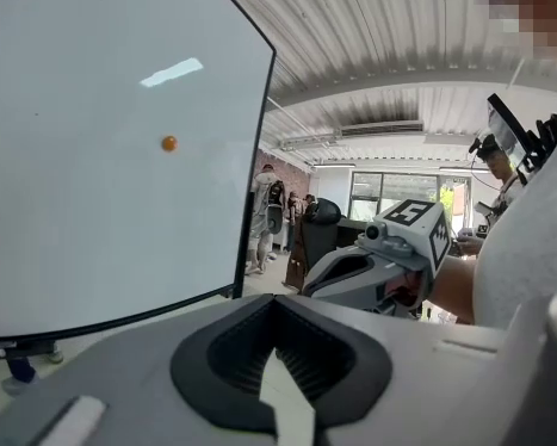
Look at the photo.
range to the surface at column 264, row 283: 264.9 centimetres
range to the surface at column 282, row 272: 310.0 centimetres
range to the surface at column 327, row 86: 208.0 centimetres
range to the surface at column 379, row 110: 240.4 centimetres
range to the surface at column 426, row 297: 18.0 centimetres
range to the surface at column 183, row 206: 38.6 centimetres
